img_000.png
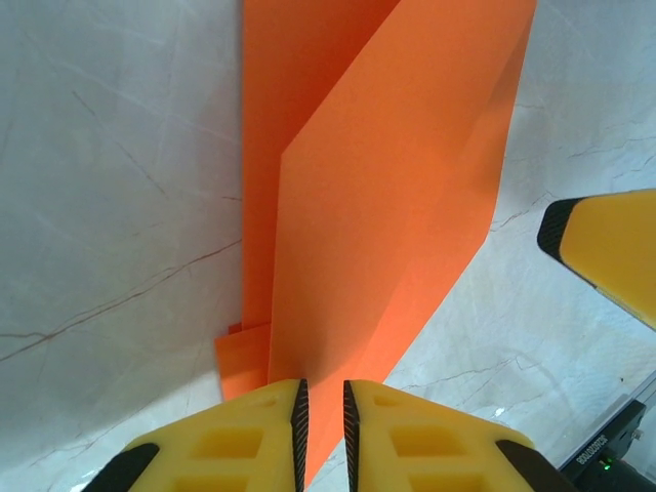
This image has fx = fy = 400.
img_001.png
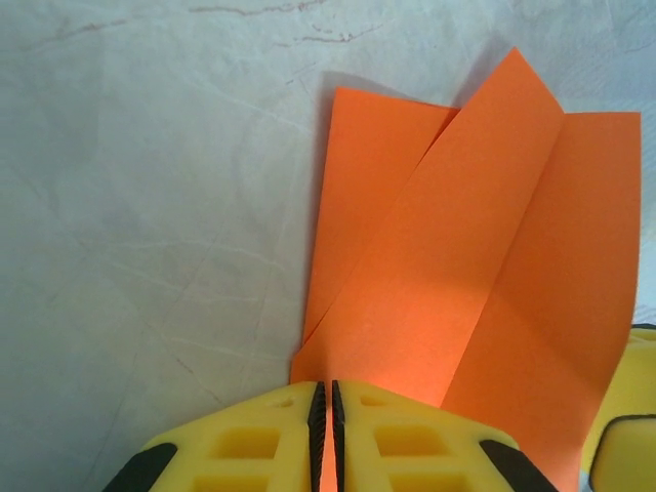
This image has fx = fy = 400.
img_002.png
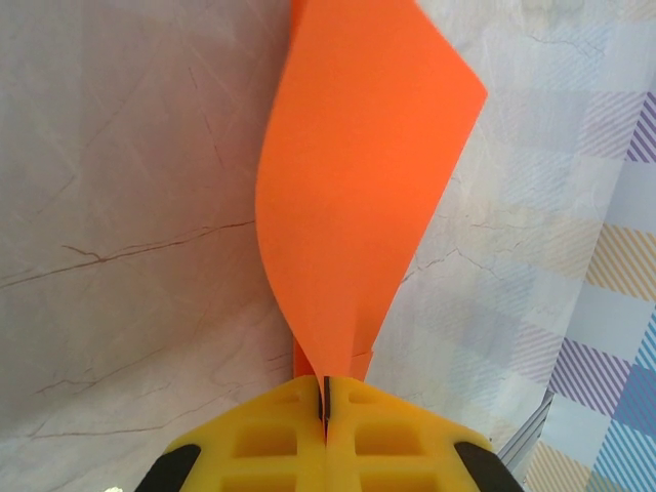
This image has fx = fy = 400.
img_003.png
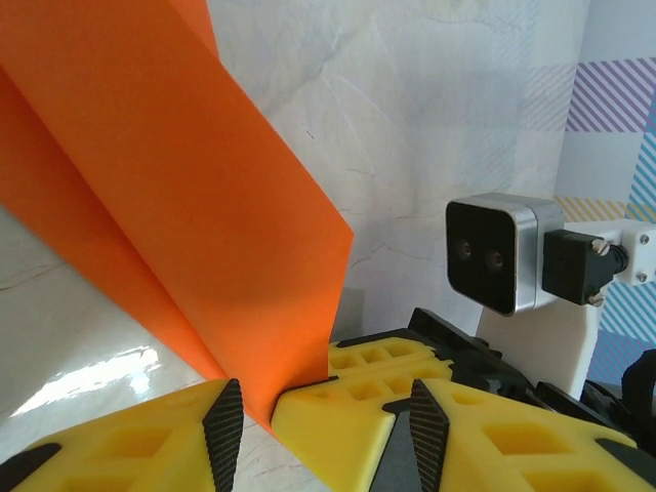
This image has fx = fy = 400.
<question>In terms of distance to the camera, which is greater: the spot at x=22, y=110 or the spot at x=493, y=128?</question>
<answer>That would be the spot at x=493, y=128.</answer>
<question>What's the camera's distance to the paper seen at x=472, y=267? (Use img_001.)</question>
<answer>The camera is 4in from the paper seen at x=472, y=267.</answer>
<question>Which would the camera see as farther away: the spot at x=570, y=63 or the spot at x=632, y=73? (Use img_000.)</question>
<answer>The spot at x=632, y=73 is the more distant one.</answer>
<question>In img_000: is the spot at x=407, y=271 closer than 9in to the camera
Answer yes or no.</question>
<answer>yes</answer>
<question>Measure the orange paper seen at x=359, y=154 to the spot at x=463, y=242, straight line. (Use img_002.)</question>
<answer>That's roughly 4in.</answer>
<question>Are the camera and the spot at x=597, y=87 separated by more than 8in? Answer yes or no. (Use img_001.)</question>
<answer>no</answer>
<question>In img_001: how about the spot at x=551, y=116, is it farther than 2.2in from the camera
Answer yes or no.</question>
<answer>yes</answer>
